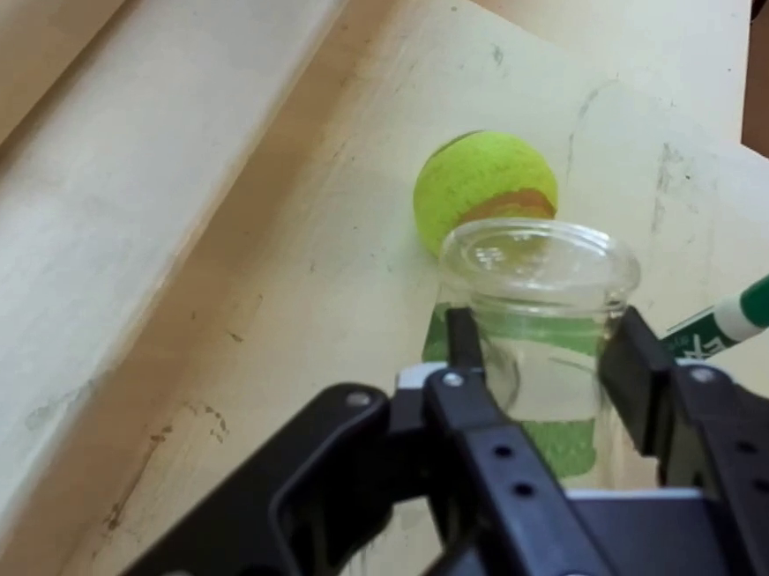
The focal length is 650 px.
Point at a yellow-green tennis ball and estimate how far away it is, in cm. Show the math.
Location: (487, 178)
Edges: (414, 206), (547, 164)
Span in the image = √((547 − 414)² + (206 − 164)²) = 139 px
True span ≈ 5.9 cm
Distance from the camera = focal length × true span ÷ span in the image = 650 × 5.9 ÷ 139 = 27.6 cm
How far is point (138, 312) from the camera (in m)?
0.183
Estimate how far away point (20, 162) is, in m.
0.191
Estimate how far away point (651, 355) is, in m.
0.140
